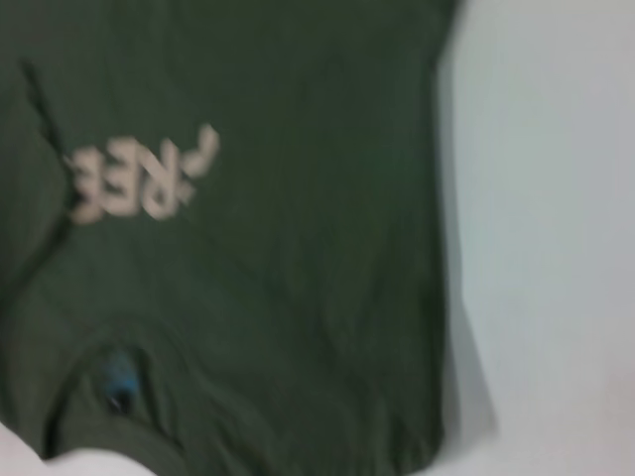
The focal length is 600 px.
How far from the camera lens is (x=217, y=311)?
365 mm

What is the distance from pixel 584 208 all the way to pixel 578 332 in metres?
0.052

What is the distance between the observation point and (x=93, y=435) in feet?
1.363

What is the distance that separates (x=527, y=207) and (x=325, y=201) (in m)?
0.106

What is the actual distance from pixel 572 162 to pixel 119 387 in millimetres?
312

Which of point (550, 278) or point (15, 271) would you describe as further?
point (15, 271)

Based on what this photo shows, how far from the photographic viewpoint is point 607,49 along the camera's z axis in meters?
0.256

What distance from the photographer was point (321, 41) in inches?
13.49

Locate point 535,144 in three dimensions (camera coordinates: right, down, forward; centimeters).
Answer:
(9.4, -4.3, 26.9)

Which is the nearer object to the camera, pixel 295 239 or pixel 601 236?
pixel 601 236

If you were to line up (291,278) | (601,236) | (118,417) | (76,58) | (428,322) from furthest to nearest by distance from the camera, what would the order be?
(76,58) > (118,417) > (291,278) > (428,322) > (601,236)

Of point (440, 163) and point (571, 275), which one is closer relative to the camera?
point (571, 275)

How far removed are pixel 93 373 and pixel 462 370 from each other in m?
0.268

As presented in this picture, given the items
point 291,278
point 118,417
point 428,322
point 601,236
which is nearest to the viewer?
point 601,236

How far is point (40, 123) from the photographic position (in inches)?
19.79

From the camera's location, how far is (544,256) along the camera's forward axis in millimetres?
261

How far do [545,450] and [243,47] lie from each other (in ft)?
0.927

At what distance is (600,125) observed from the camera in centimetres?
25.4

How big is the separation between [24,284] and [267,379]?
0.260m

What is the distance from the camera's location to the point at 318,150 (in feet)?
1.094

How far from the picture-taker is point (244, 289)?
1.162ft

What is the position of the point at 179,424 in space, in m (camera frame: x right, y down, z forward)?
(-0.088, 0.113, 0.369)

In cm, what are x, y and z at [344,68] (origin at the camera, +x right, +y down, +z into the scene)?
(1.2, -9.4, 33.0)
